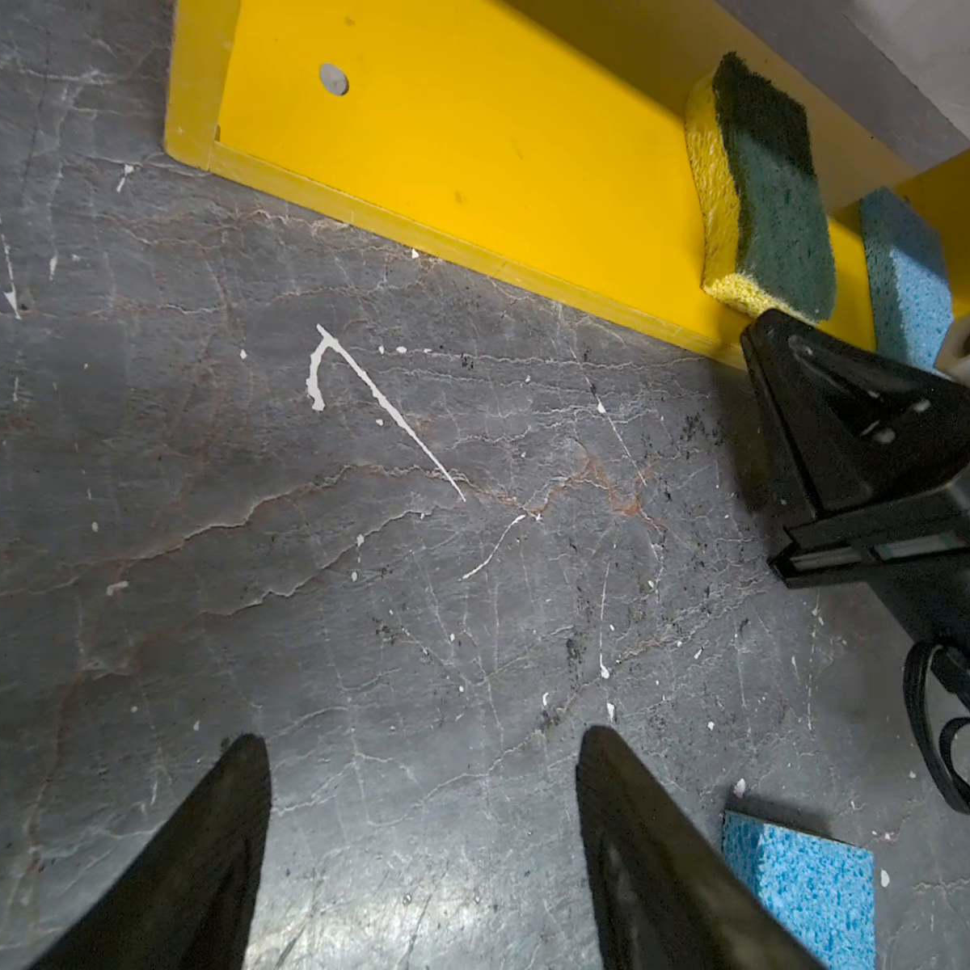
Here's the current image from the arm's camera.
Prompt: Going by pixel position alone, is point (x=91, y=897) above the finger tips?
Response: No.

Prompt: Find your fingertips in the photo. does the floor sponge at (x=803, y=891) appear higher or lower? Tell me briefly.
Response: The floor sponge at (x=803, y=891) is lower in the photo.

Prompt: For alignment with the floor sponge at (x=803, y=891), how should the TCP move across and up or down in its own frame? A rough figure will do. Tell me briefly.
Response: Shift 14 centimeters to the right and 14 centimeters down.

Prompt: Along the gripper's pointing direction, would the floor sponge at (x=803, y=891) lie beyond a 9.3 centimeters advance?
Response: no

